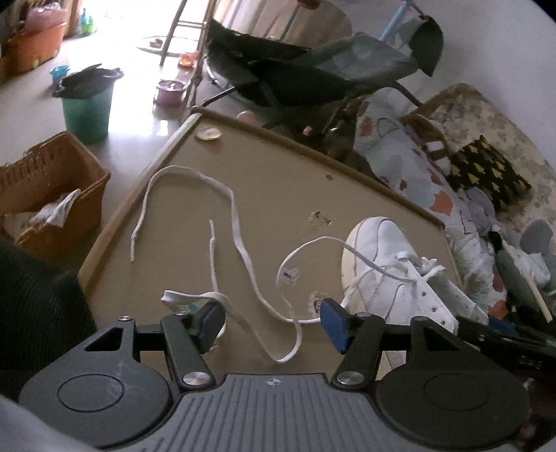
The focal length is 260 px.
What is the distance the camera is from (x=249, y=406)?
0.164 feet

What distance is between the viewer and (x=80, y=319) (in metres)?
0.129

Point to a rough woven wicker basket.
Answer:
(45, 184)

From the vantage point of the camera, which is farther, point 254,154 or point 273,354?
point 254,154

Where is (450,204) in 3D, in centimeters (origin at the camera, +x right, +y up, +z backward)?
(63.1, 13.5, -77.6)

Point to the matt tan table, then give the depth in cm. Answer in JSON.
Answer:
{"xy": [278, 181], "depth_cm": 31.3}

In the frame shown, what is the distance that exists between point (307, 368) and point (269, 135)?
30.7cm

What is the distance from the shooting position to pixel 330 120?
1.377 meters

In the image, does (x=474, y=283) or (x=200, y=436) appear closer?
(x=200, y=436)

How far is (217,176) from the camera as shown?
27.5cm

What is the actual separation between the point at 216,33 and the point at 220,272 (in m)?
1.136

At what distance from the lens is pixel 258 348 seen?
0.182 meters

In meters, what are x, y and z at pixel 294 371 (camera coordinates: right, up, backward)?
(0.015, -0.097, -0.180)

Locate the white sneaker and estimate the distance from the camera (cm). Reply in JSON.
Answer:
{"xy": [388, 281], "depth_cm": 20.1}

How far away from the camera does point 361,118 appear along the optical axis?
1.163m

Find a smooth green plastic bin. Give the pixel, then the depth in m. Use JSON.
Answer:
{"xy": [86, 111], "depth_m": 0.675}

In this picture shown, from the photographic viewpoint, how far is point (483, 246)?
2.254ft

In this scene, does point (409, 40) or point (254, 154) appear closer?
point (254, 154)

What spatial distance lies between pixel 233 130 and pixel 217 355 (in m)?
0.294

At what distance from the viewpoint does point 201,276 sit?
7.86 inches

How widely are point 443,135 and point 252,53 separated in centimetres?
103.2
